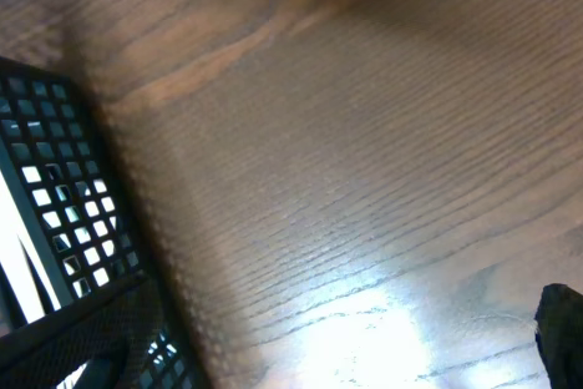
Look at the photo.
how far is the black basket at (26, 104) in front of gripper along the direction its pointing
around 133 millimeters
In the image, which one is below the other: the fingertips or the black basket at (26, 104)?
the fingertips
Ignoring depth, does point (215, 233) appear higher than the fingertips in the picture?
yes
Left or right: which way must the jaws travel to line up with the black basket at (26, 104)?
left
